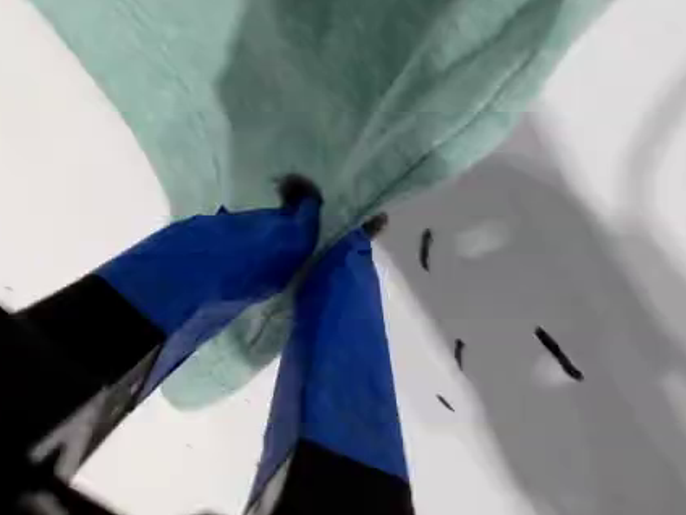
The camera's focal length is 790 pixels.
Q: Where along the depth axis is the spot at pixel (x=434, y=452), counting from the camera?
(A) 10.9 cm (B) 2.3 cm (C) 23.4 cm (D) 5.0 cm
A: C
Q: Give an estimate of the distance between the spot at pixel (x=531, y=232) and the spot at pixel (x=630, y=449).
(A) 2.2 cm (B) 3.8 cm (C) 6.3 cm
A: C
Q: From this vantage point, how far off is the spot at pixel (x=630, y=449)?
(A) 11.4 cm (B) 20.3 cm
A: B
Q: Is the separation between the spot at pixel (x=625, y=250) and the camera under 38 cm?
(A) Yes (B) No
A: A
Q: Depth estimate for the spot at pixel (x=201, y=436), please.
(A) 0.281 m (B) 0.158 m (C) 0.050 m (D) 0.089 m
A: A
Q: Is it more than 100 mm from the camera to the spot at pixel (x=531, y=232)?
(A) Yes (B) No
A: A
